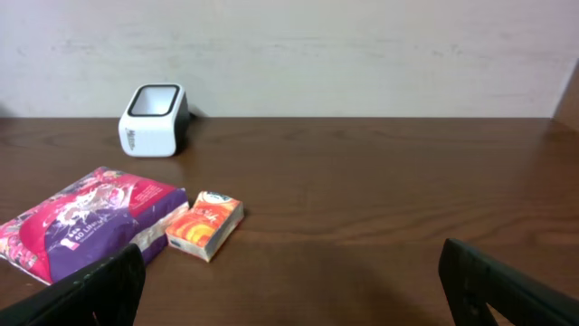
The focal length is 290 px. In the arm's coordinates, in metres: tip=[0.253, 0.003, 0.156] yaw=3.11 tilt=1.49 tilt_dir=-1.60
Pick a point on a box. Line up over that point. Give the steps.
Box: at (200, 230)
Where the gripper would land: below the image
Error right in the image ≈ -0.090 m
Error up in the image ≈ 0.156 m
Image right, in the arm's axes = (cos(yaw), sin(yaw)) = (cos(3.11), sin(3.11)) = (-1.000, 0.032)
Image up, in the arm's axes = (-sin(yaw), cos(yaw)) = (-0.032, -1.000)
Move = error right × image right + error up × image up = -0.090 × (-1.000, 0.032) + 0.156 × (-0.032, -1.000) = (0.085, -0.159) m
Goal = tip + move = (0.253, 0.003) + (0.085, -0.159) = (0.338, -0.156) m
Length of the move = √(0.085² + (-0.159)²) = 0.180 m
Lined up already (within 0.02 m)? 0.180 ≥ 0.02, so no
